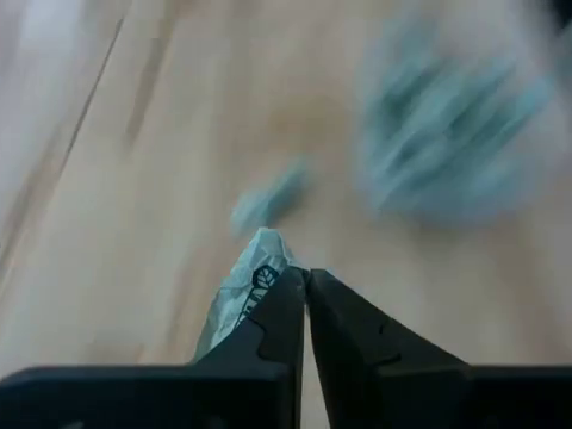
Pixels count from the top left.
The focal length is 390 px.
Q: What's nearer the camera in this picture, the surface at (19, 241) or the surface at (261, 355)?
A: the surface at (261, 355)
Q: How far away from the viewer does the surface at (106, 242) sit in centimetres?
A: about 21.4 cm
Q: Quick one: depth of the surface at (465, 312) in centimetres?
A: about 20.4 cm
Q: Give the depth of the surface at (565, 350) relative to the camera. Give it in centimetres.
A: about 19.6 cm
